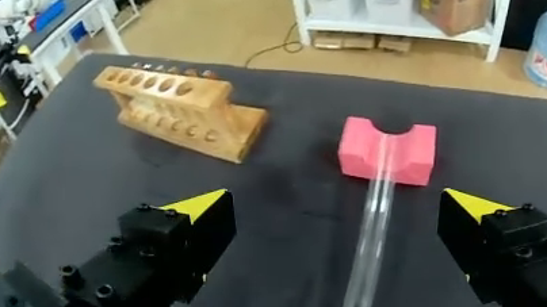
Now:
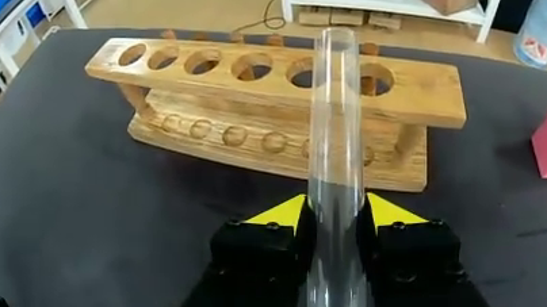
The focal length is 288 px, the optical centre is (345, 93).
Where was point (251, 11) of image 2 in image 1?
[274, 35]
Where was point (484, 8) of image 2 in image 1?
[492, 27]
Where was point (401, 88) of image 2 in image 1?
[193, 93]
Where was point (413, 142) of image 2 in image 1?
[225, 127]
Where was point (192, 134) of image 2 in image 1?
[146, 120]
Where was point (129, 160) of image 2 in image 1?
[118, 134]
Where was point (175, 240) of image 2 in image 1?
[126, 173]
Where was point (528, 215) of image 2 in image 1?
[315, 198]
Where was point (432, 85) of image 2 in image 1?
[207, 92]
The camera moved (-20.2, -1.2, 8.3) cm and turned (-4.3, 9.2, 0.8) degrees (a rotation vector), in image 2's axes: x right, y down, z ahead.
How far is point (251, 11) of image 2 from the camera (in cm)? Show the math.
In image 1: (274, 35)
Lens distortion: too large to triangulate
Estimated depth ≈ 172.0 cm
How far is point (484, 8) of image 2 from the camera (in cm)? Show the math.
In image 1: (492, 27)
Lens distortion: too large to triangulate
Estimated depth ≈ 154.7 cm
